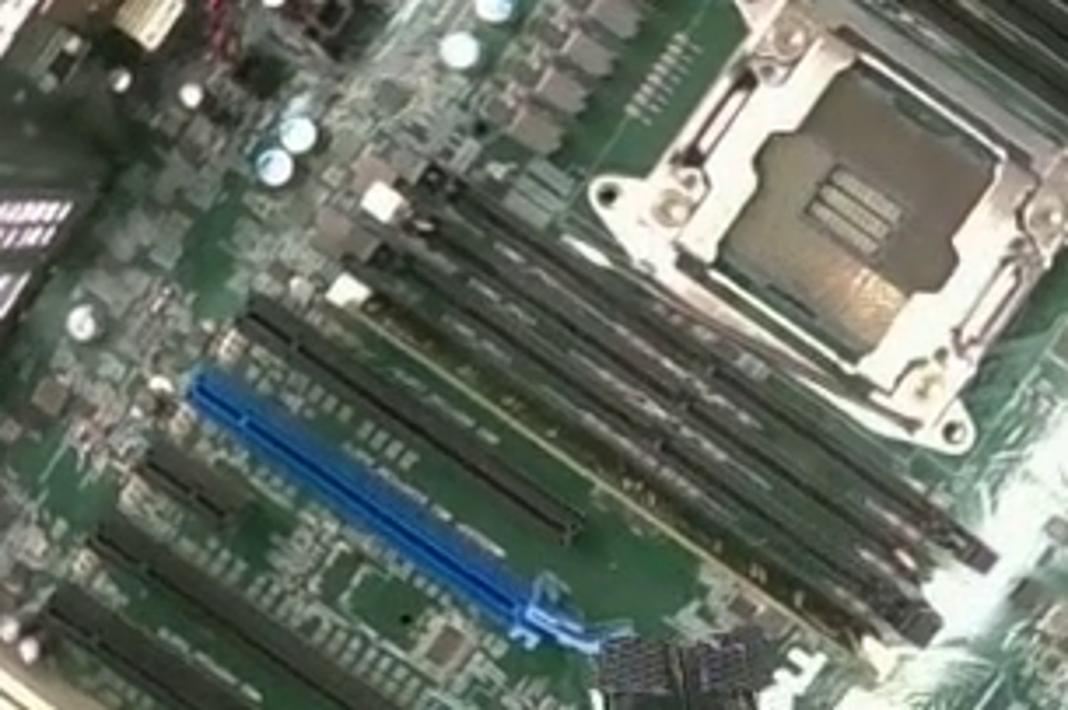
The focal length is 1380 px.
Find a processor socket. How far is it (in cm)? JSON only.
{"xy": [852, 208], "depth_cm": 31.1}
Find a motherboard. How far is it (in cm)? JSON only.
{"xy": [681, 208], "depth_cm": 30.7}
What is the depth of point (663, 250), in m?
0.31
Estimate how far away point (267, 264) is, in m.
0.32
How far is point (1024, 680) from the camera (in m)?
0.31
